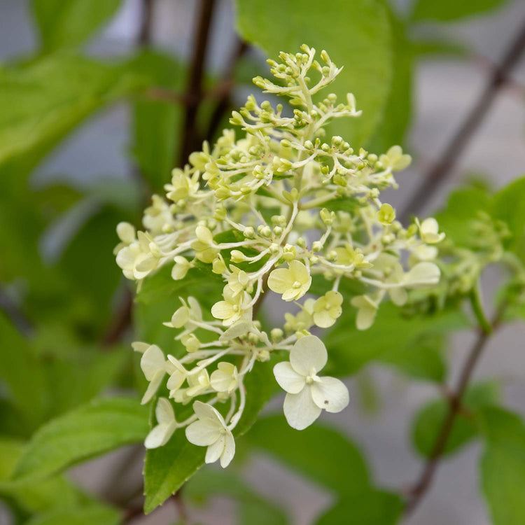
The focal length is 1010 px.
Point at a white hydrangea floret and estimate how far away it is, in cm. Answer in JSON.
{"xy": [309, 383], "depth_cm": 33.5}
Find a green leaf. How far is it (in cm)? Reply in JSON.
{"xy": [192, 456], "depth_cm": 35.0}
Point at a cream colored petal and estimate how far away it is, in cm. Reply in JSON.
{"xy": [300, 409], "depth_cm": 33.4}
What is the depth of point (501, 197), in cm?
44.2
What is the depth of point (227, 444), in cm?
33.0
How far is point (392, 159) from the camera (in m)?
0.380
